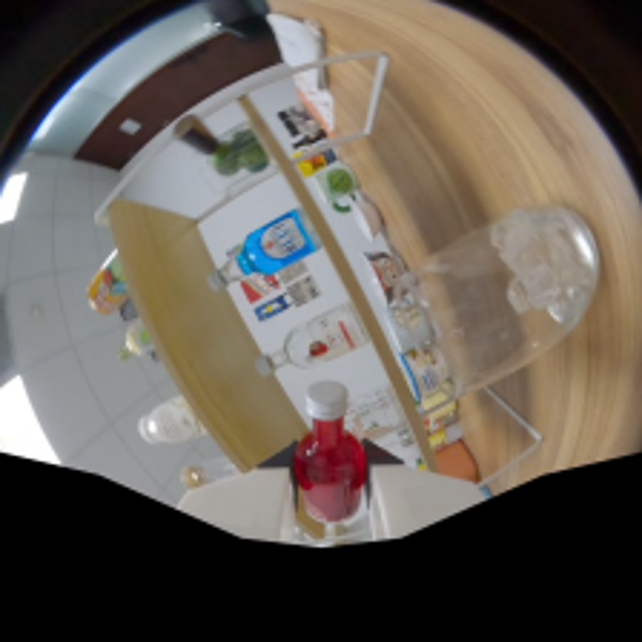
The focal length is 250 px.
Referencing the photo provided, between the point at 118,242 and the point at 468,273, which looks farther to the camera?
the point at 118,242

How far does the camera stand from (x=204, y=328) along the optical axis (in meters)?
0.264

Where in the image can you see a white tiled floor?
(50, 331)

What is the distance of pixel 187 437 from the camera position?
22.8cm

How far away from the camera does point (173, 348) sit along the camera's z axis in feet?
0.653

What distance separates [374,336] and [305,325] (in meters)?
0.059

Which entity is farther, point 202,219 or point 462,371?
point 202,219

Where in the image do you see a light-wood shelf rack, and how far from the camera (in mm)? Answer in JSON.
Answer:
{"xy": [173, 308], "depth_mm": 222}

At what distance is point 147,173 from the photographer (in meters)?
1.839

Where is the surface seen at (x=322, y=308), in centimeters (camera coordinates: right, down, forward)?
(1.0, -11.9, 202.5)

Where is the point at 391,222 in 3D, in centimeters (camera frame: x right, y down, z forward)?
(15.1, -21.7, 49.5)

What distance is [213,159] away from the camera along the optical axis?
151mm

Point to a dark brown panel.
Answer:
[159, 107]

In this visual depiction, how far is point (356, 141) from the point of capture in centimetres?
38.7

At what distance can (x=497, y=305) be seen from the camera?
0.075 metres

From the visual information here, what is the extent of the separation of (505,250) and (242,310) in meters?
2.140

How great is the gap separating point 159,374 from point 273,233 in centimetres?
217.2

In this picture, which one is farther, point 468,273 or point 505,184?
point 505,184

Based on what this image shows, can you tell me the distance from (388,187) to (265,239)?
0.325 metres

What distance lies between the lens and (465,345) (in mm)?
80

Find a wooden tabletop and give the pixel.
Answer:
(474,130)
